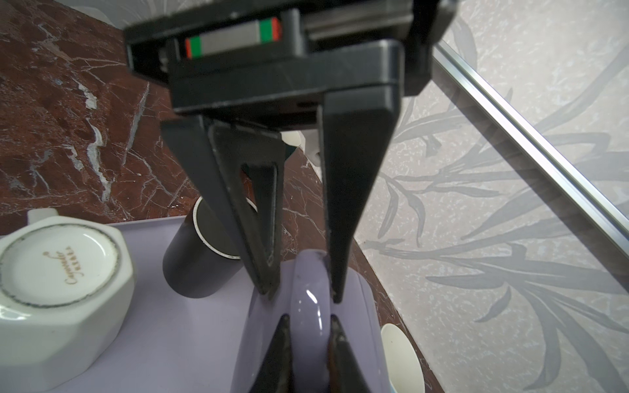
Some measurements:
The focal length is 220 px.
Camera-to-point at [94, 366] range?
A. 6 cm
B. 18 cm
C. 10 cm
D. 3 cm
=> B. 18 cm
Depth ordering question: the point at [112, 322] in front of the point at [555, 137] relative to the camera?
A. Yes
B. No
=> A. Yes
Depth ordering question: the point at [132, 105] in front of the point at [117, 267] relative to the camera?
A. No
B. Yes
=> A. No
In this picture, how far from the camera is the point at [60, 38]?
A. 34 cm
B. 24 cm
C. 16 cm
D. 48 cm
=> A. 34 cm
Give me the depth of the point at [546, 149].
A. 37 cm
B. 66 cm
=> A. 37 cm
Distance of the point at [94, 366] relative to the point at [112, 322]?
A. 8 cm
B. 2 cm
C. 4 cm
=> A. 8 cm
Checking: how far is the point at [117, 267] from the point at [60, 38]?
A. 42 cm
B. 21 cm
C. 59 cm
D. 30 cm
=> A. 42 cm
